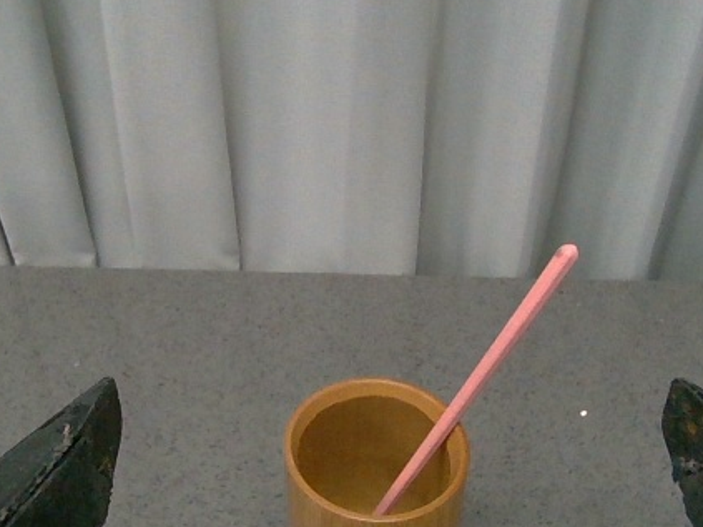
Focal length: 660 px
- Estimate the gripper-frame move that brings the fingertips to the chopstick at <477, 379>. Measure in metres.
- In the gripper's frame, the offset from the fingertips to the chopstick at <477, 379> is 0.055 metres right, 0.116 metres down and 0.136 metres forward.
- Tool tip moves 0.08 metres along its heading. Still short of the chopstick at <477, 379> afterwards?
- yes
